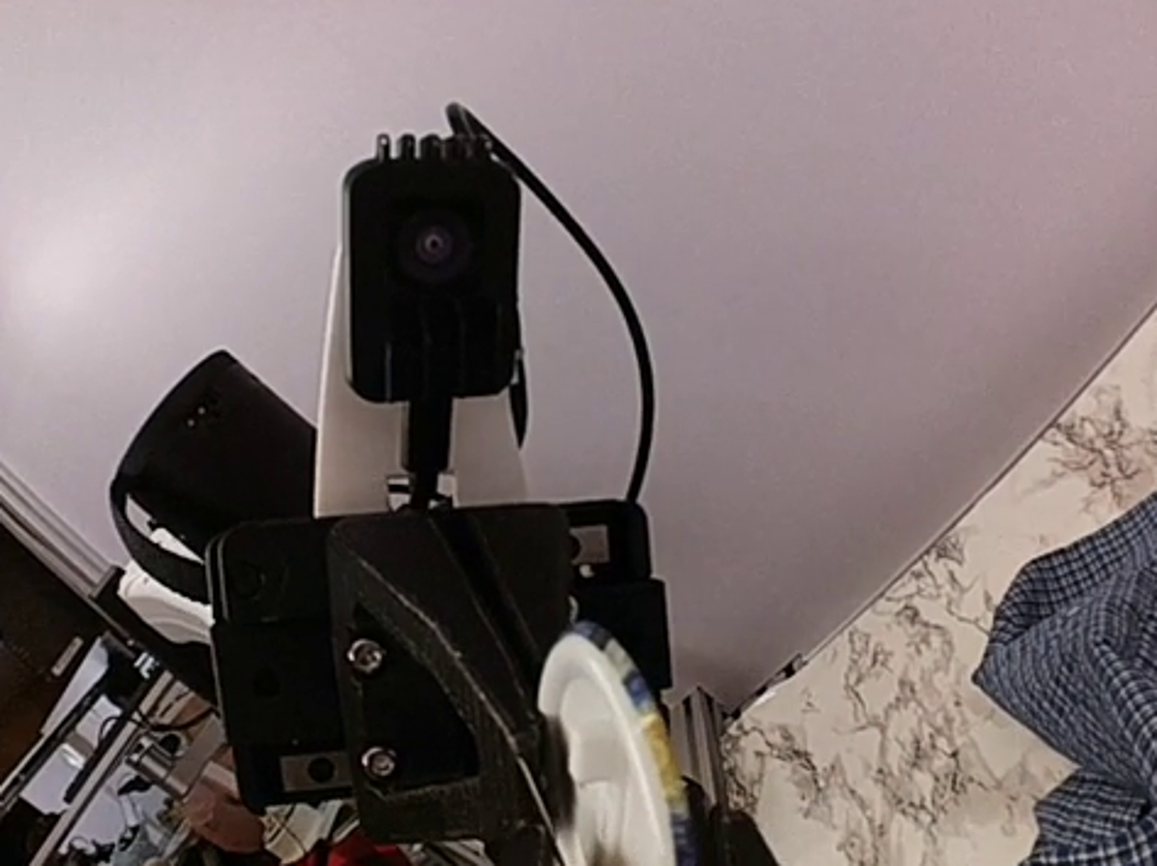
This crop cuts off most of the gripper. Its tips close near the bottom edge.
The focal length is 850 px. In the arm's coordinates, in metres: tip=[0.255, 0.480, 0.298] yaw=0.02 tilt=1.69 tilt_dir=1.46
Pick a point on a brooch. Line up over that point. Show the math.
Brooch: at (612, 793)
Spot straight below the gripper: (620, 858)
Gap right in the picture ≈ 0.011 m
Gap up in the picture ≈ -0.006 m, ignoring height (the point only appears above the landing spot because of the viewpoint)
Picture right, in the arm's axes = (cos(yaw), sin(yaw)) = (cos(0.02), sin(0.02)) = (1.000, 0.020)
Picture up, in the arm's axes = (-sin(yaw), cos(yaw)) = (-0.020, 1.000)
Move = gap right × picture right + gap up × picture up = 0.011 × (1.000, 0.020) + (-0.006) × (-0.020, 1.000) = (0.011, -0.006) m
Target = tip + move = (0.255, 0.480) + (0.011, -0.006) = (0.266, 0.474) m
Length of the move = √(0.011² + (-0.006)²) = 0.013 m
Lined up to begin with (within 0.02 m)? 0.013 < 0.02, so yes
